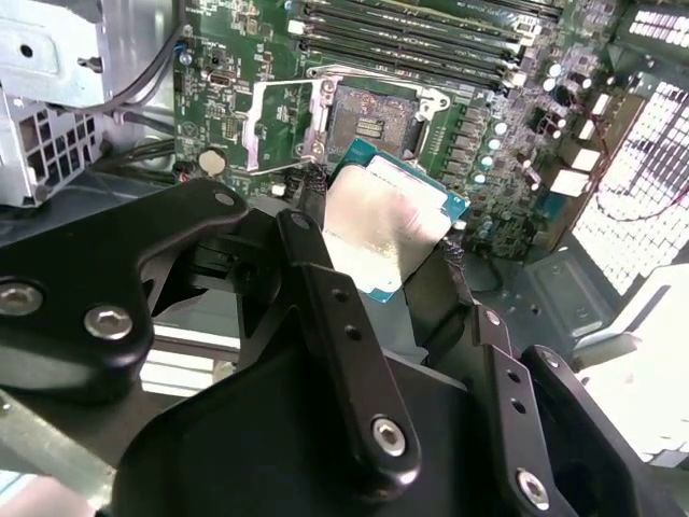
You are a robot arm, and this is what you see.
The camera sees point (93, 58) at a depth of 9 inches.
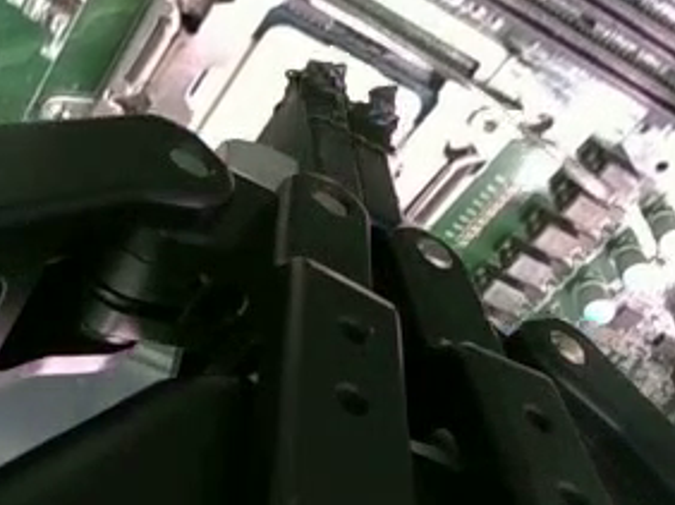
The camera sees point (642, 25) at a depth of 8 inches.
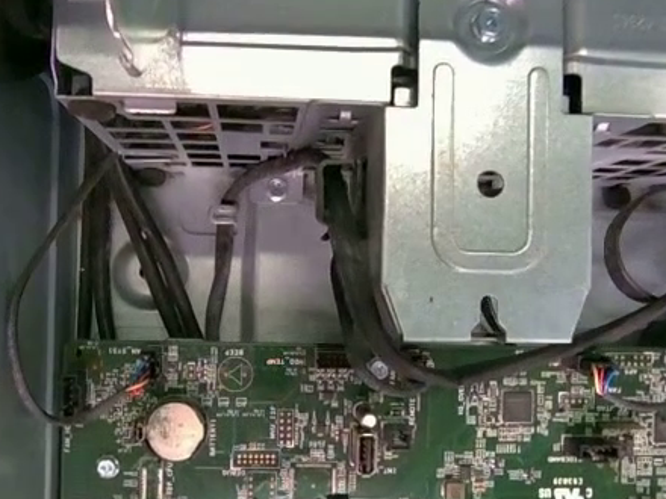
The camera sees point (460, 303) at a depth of 5 inches.
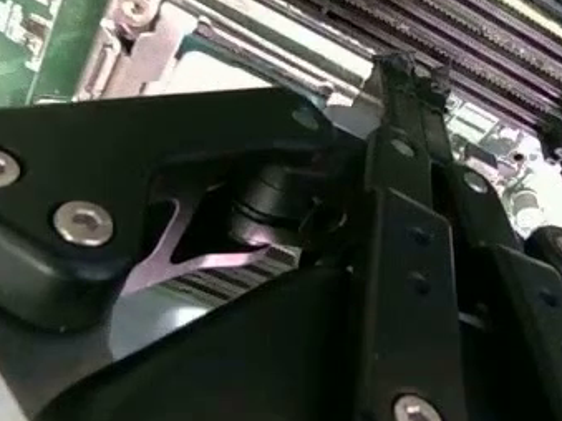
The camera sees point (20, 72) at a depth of 8 inches.
